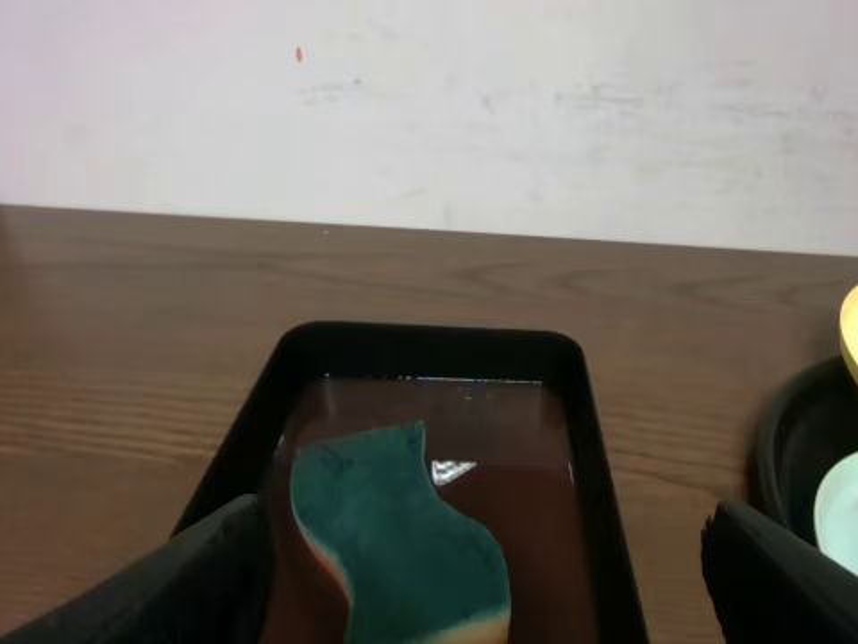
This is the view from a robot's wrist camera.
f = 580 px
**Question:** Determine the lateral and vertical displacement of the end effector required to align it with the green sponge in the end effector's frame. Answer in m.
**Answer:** left 0.032 / down 0.122

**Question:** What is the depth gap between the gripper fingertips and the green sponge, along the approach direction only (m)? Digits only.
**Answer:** 0.102

